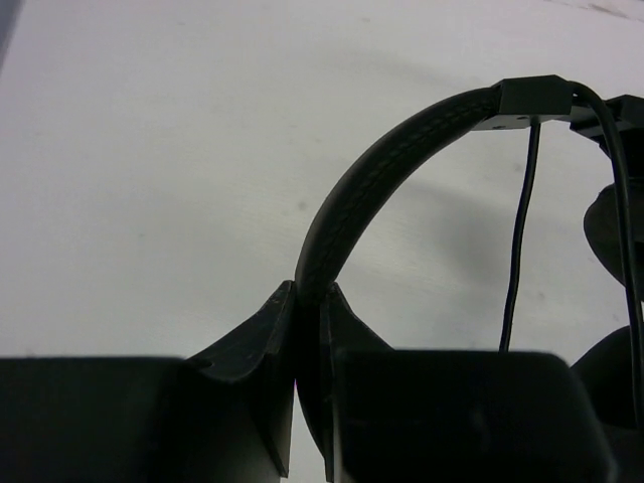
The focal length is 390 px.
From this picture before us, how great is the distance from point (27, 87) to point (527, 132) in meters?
0.444

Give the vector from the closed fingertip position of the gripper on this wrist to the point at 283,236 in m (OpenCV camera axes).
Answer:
(-0.029, -0.025, 0.184)

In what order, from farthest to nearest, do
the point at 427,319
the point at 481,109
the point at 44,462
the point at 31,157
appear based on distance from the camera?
the point at 31,157
the point at 427,319
the point at 481,109
the point at 44,462

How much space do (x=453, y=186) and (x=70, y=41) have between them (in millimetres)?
366

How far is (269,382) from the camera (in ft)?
0.243

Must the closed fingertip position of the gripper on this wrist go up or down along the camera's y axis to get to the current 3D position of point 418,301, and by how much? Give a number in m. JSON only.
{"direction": "down", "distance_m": 0.028}

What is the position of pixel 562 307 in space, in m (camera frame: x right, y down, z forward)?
(0.191, 0.049, 0.312)

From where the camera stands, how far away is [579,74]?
0.316 meters

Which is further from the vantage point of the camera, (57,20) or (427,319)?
(57,20)

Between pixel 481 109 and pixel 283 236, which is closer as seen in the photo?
pixel 481 109

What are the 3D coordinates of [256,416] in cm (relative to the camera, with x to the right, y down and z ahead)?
(-1.1, 2.6, 6.1)

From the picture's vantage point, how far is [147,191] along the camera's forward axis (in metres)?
0.344

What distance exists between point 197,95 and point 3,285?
24.7cm

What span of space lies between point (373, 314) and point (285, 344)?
23.3cm

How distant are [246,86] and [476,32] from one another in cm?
19.9

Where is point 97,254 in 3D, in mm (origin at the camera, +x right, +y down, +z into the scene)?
(-202, 6, 347)

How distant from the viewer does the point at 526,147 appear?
0.318m

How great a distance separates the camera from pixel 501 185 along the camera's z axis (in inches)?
12.57

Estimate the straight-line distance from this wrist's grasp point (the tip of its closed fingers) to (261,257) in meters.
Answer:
0.191

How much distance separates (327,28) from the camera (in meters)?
0.335

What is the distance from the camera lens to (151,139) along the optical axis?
0.345 metres

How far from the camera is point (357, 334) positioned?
9.3 cm

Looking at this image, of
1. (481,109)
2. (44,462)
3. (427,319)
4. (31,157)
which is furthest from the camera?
(31,157)

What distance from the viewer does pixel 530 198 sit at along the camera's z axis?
0.317 metres

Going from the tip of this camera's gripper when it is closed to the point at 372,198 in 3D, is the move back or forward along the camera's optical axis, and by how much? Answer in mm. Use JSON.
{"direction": "back", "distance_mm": 34}

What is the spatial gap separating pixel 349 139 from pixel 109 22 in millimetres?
245
